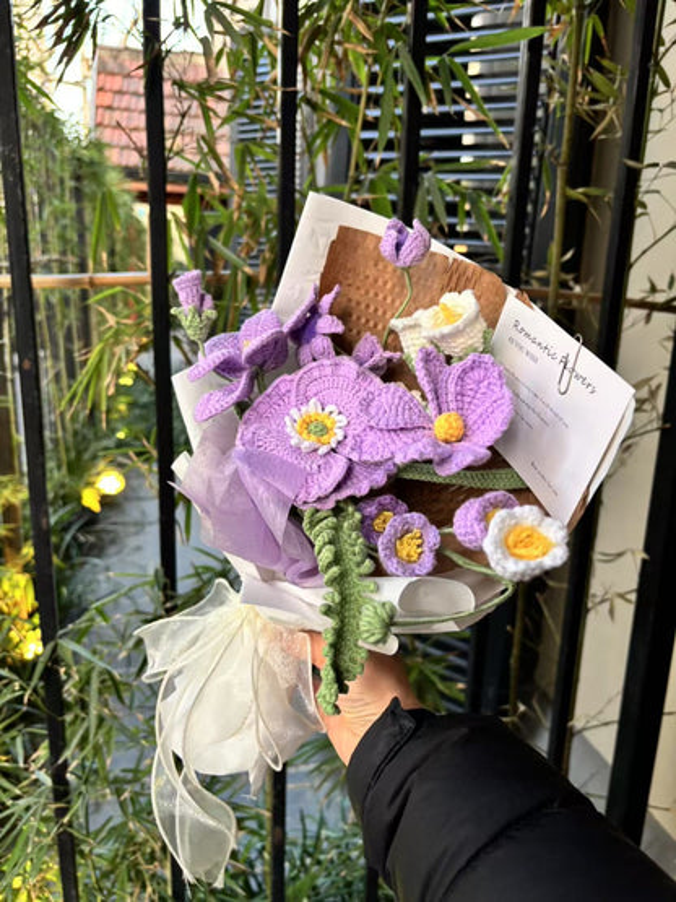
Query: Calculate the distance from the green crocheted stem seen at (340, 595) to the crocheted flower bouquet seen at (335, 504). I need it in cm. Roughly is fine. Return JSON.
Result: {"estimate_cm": 5}
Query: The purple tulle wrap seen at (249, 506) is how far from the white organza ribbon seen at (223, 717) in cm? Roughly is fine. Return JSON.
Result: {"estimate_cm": 14}
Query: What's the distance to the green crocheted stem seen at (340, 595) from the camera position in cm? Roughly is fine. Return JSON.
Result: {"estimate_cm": 60}
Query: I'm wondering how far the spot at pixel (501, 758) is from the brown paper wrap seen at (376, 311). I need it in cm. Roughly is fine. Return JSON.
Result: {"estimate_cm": 25}
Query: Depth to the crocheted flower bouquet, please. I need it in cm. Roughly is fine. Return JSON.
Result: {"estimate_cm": 61}
